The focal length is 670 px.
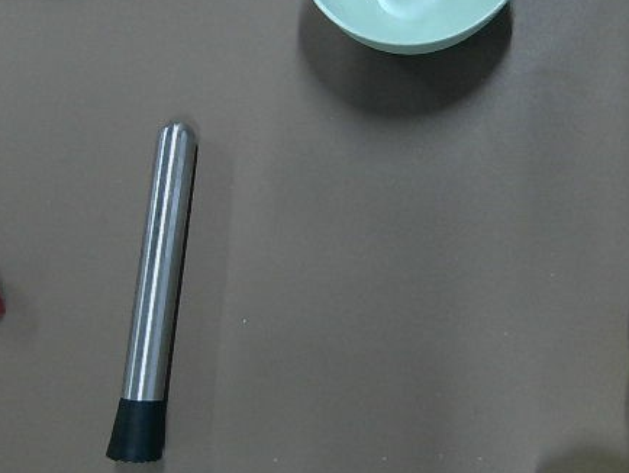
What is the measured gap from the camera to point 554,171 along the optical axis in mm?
396

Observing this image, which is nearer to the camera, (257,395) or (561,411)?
(561,411)

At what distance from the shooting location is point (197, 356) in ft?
1.379

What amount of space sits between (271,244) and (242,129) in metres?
0.078

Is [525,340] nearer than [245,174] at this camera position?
Yes

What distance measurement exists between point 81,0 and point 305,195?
21.2 centimetres

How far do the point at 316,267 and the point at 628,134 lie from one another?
0.666 ft

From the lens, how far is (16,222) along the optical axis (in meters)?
0.456

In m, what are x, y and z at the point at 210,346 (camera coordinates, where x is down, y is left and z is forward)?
(0.068, 0.064, 0.420)

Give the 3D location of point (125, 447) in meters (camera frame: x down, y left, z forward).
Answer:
(0.122, 0.109, 0.394)

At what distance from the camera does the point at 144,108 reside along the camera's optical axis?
0.450 meters

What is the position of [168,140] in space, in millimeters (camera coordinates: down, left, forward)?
(-60, 91, 422)

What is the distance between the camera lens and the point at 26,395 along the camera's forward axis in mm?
438

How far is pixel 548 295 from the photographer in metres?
0.387

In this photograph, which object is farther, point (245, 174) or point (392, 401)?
point (245, 174)

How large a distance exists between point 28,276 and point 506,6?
13.93 inches

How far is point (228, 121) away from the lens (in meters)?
0.438

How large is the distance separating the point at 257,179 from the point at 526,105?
174mm

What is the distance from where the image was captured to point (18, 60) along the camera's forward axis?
47.3cm

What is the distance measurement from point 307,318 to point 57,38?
0.261 metres

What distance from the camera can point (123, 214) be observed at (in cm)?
44.3
